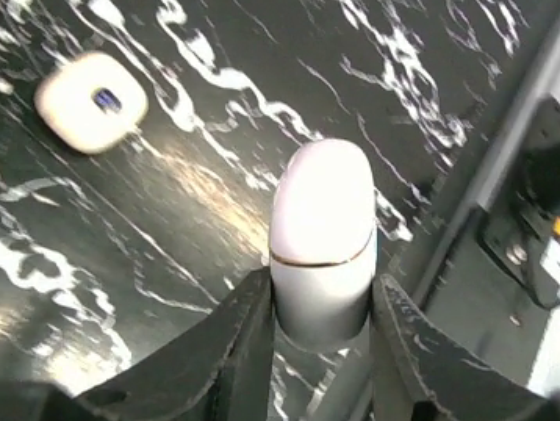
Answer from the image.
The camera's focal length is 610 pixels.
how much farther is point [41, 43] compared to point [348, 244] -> Around 8.8 in deeper.
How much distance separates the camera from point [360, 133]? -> I'd say 17.9 in.
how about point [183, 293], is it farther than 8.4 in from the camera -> yes
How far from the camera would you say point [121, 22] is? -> It's 14.9 in away.
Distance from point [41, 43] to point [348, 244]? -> I'd say 11.2 in.
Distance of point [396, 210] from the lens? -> That's 17.9 in.
